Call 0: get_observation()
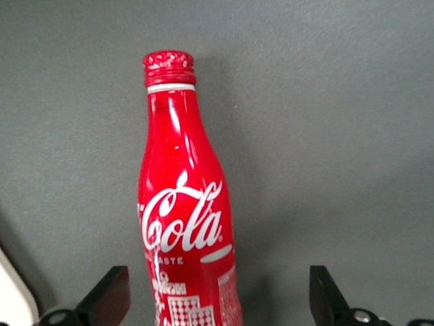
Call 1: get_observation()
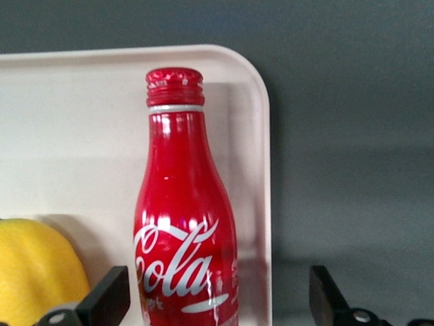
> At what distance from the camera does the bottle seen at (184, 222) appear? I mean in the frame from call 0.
about 15.3 cm
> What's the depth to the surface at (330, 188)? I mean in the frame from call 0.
about 19.3 cm
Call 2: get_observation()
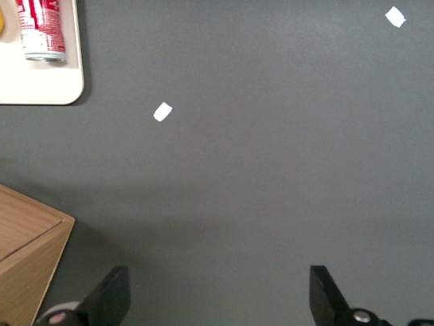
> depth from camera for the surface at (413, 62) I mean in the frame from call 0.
about 18.1 cm
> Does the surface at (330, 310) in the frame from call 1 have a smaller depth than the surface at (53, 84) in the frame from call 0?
yes
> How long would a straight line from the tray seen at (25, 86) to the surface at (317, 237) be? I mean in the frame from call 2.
about 52.9 cm
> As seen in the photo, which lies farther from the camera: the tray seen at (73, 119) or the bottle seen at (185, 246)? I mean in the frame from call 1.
the tray
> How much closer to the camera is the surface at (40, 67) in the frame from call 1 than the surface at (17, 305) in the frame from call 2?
25.1 cm
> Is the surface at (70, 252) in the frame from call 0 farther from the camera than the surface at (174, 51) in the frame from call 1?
yes
